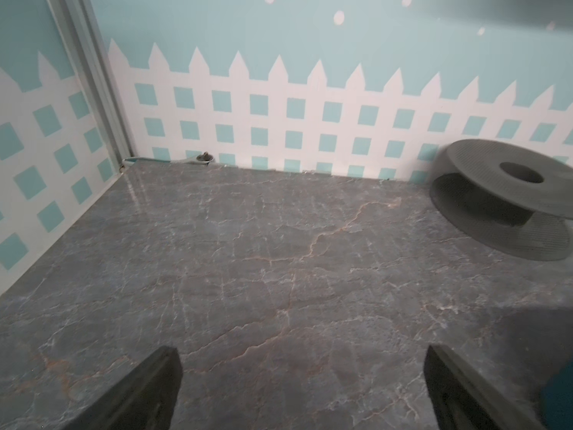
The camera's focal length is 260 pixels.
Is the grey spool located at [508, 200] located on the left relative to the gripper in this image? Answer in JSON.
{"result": false}

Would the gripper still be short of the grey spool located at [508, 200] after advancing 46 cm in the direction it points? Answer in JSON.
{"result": false}

